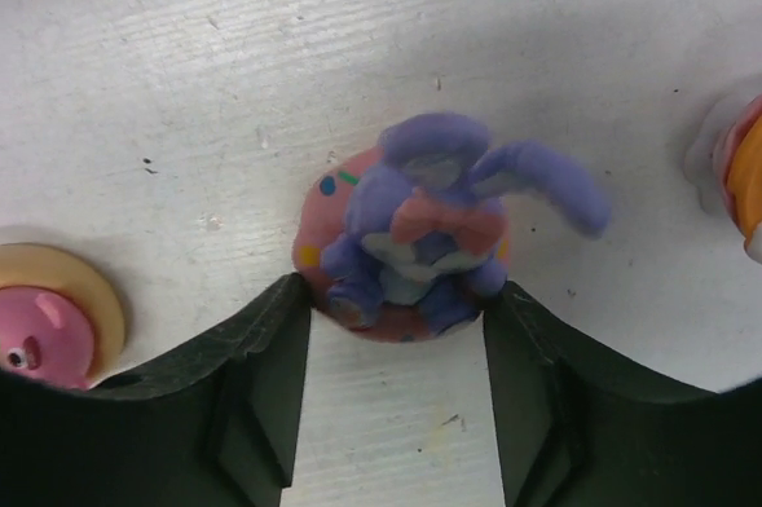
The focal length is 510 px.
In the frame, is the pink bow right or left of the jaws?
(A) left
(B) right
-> B
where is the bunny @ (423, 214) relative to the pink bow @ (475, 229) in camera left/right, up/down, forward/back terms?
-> Left: 1.1 centimeters, up: 0.3 centimeters and back: 0.2 centimeters.
